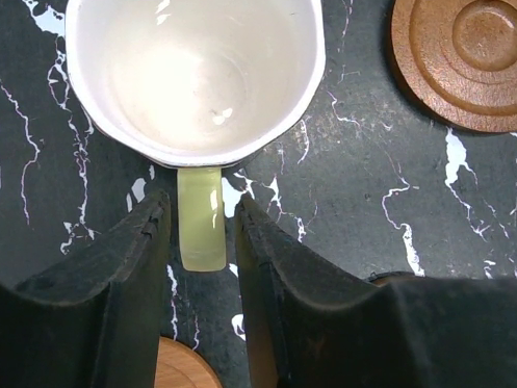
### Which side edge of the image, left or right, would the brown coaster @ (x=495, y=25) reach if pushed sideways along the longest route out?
left

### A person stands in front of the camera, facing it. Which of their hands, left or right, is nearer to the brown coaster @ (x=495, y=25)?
left

